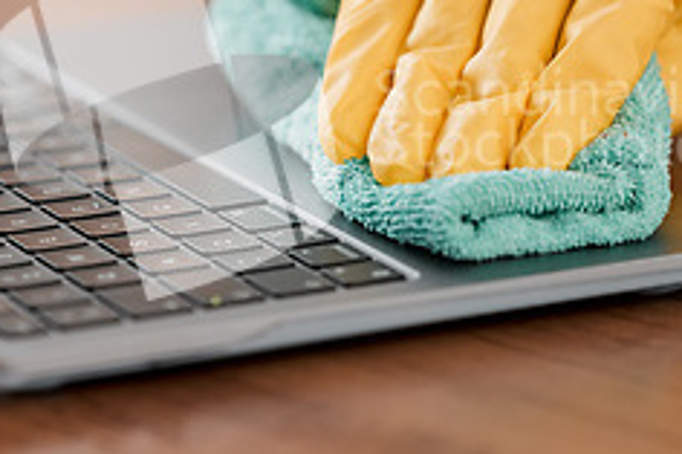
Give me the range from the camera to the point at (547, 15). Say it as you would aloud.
eighty-two centimetres
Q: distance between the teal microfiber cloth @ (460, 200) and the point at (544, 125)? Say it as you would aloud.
six centimetres
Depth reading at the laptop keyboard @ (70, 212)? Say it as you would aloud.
seventy-six centimetres
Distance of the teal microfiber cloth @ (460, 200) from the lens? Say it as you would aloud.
seventy-two centimetres
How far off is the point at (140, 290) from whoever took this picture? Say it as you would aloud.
seventy centimetres
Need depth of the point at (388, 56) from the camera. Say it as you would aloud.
eighty-one centimetres
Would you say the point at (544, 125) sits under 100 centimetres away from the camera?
yes
